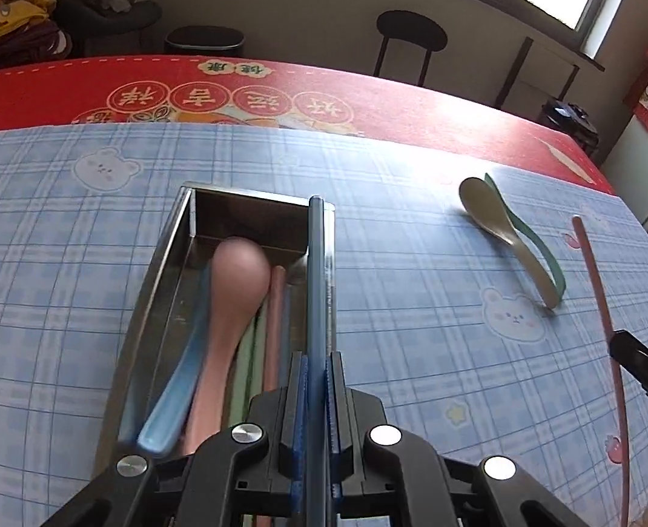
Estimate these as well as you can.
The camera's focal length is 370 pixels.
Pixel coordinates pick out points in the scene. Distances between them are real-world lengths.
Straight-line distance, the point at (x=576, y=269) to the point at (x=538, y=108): 147.9 centimeters.
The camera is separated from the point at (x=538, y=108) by 141.1 centimeters.
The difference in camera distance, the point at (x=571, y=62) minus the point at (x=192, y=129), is 90.0 centimeters.
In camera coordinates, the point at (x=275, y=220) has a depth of 23.6 centimeters.
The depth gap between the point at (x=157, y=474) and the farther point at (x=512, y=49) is 112.2 centimeters.
